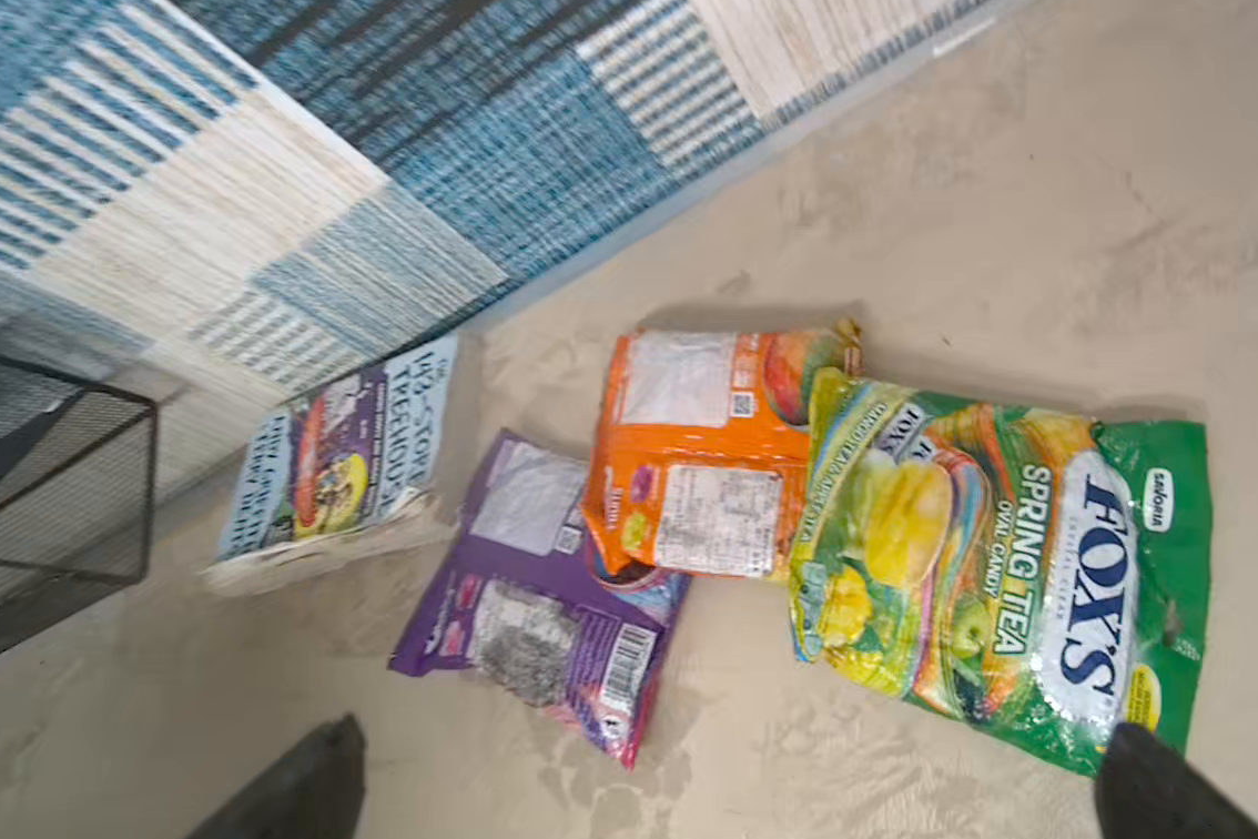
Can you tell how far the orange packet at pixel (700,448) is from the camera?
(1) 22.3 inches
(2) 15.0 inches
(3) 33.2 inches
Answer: 2
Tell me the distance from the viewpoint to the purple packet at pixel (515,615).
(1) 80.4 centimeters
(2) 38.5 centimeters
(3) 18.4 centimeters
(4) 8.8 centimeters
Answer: 2
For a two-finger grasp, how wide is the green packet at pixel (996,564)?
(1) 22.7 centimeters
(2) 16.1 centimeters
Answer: 2
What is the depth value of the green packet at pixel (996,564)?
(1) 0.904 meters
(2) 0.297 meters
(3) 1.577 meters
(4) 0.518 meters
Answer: 2
